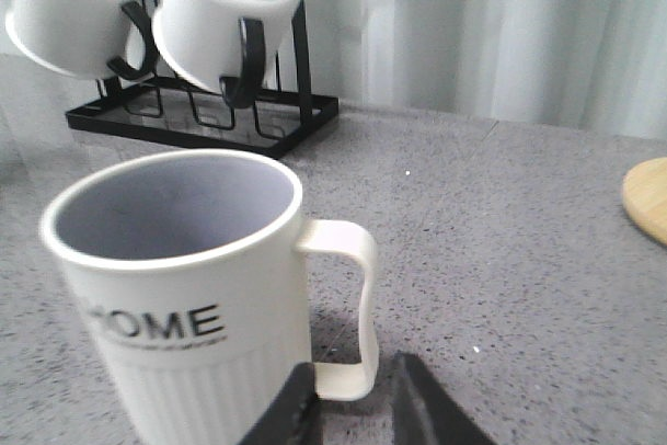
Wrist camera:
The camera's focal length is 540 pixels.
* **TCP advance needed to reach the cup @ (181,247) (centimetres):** 11
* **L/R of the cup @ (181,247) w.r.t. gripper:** left
